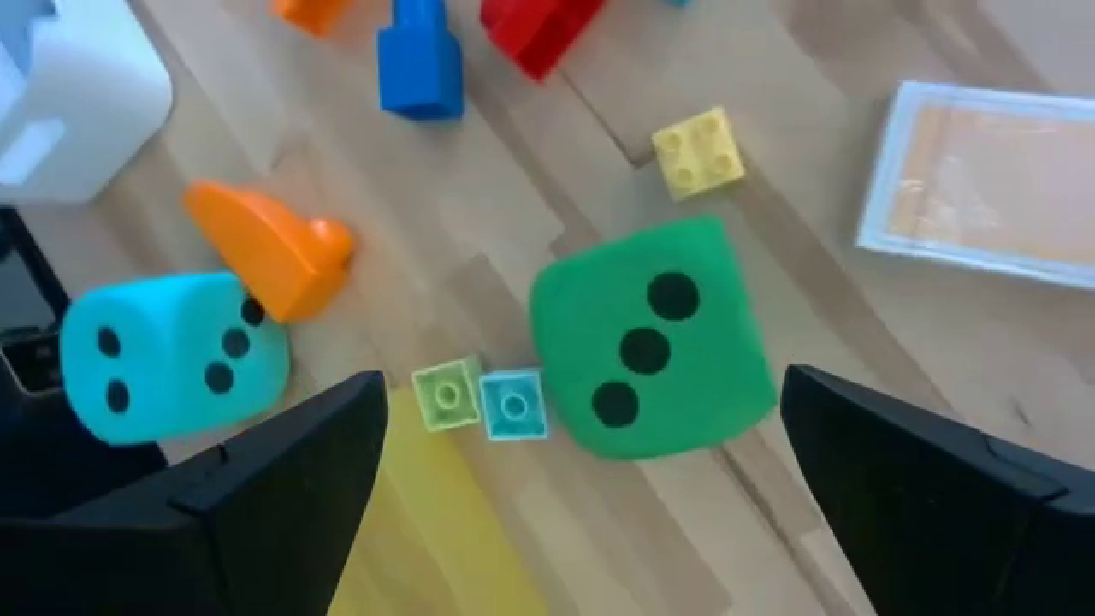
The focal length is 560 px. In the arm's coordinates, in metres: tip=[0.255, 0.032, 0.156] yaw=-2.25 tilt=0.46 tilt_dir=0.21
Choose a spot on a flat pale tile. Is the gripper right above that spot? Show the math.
Flat pale tile: pixel (982, 180)
Where the gripper would land: (666, 342)
Error right in the picture ≈ 0.108 m
Error up in the picture ≈ 0.059 m
Picture right, in the arm's axes = (cos(yaw), sin(yaw)) = (cos(-2.25), sin(-2.25)) = (-0.628, -0.778)
Picture up, in the arm's axes = (-sin(yaw), cos(yaw)) = (0.778, -0.628)
Move = error right × picture right + error up × picture up = 0.108 × (-0.628, -0.778) + 0.059 × (0.778, -0.628) = (-0.022, -0.121) m
New position = tip + move = (0.255, 0.032) + (-0.022, -0.121) = (0.233, -0.089) m
Length of the move = √((-0.022)² + (-0.121)²) = 0.123 m
Lined up (within 0.02 m)? 0.123 ≥ 0.02, so no
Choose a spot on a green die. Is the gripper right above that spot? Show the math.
Green die: pixel (651, 343)
Where the gripper would land: (666, 342)
Error right in the picture ≈ -0.006 m
Error up in the picture ≈ -0.001 m
Picture right, in the arm's axes = (cos(yaw), sin(yaw)) = (cos(-2.25), sin(-2.25)) = (-0.628, -0.778)
Picture up, in the arm's axes = (-sin(yaw), cos(yaw)) = (0.778, -0.628)
Move = error right × picture right + error up × picture up = -0.006 × (-0.628, -0.778) + (-0.001) × (0.778, -0.628) = (0.003, 0.005) m
New position = tip + move = (0.255, 0.032) + (0.003, 0.005) = (0.258, 0.037) m
Length of the move = √(0.003² + 0.005²) = 0.006 m
Lined up (within 0.02 m)? 0.006 < 0.02, so yes
